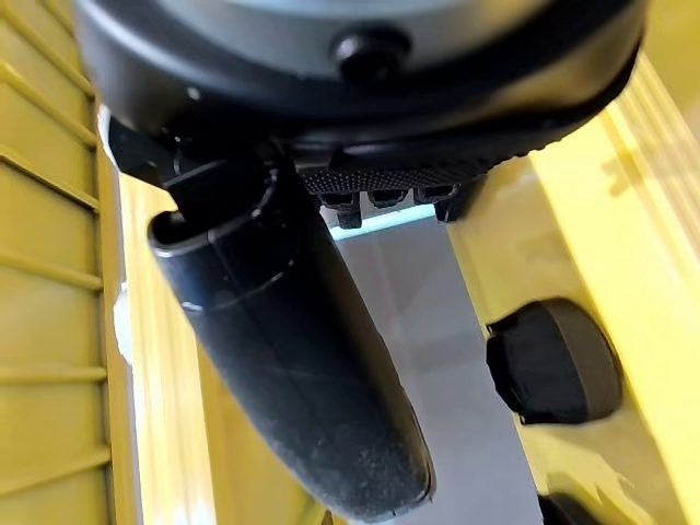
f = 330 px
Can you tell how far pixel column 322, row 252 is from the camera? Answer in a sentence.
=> Pixel column 322, row 252 appears at a camera distance of 0.062 m.
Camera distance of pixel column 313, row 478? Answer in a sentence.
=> The camera sees pixel column 313, row 478 at a depth of 0.071 m.
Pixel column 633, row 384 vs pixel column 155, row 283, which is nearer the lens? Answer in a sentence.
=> Of pixel column 633, row 384 and pixel column 155, row 283, nearest the camera position is pixel column 155, row 283.
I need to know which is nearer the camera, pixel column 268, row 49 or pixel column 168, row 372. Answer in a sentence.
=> Depth-wise, of pixel column 268, row 49 and pixel column 168, row 372, the nearer is pixel column 268, row 49.
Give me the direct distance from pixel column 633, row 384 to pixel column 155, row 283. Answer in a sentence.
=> The 3D distance between pixel column 633, row 384 and pixel column 155, row 283 comes to 0.437 m.
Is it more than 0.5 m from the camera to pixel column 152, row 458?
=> No.
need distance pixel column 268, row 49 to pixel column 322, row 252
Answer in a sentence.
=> distance from pixel column 268, row 49 to pixel column 322, row 252 is roughly 0.032 m
